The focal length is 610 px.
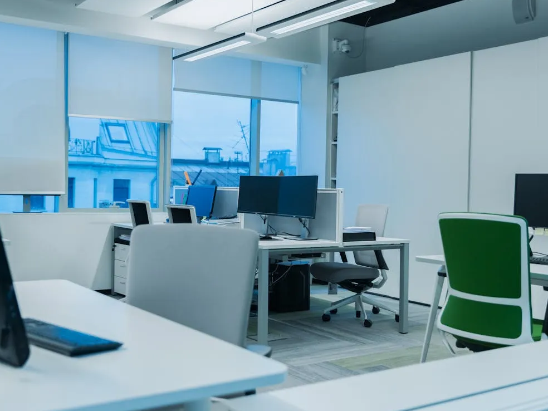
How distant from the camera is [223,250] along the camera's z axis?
1.96m

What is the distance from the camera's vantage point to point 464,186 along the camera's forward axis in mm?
6089

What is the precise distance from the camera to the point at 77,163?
273 inches

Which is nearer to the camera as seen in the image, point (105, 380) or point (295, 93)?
point (105, 380)

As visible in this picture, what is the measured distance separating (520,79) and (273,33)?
7.88 feet

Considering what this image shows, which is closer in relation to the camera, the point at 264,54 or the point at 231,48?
the point at 231,48

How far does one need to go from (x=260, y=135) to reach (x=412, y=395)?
704cm

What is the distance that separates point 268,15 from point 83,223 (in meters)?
3.05

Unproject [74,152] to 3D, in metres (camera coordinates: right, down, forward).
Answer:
(-2.28, -0.61, 6.92)

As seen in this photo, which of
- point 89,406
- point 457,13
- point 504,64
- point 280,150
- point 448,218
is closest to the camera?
point 89,406

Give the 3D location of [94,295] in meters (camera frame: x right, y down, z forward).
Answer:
(-0.58, 0.29, 1.95)

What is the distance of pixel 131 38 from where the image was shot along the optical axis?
22.3 ft

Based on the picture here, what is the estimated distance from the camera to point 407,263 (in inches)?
209

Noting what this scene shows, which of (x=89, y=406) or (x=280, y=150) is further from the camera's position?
(x=280, y=150)

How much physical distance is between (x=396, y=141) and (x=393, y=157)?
0.59 feet

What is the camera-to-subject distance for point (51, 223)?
6523 mm

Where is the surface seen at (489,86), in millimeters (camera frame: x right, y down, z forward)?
(2086, -1158, 5884)

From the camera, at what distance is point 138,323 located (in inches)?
61.0

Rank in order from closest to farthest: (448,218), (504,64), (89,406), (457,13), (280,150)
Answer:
(89,406)
(448,218)
(504,64)
(457,13)
(280,150)

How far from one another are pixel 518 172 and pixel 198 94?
4.01m

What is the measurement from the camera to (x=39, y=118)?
6.51 m

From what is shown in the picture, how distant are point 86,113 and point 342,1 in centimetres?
327

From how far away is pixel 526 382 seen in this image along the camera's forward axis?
147 cm
